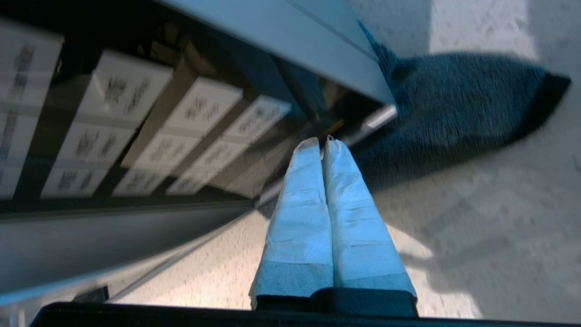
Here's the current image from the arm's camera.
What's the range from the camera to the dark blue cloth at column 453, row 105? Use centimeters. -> Estimated at 13.5 cm.
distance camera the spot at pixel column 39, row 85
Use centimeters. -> About 6.0 cm from the camera.
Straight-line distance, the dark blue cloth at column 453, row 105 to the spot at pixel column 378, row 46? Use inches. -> The distance is about 2.0 in.
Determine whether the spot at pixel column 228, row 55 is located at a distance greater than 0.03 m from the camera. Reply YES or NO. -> YES
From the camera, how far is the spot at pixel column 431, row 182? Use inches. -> The depth is 6.0 in.
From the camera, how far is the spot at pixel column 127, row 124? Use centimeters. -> Approximately 8.1 cm.
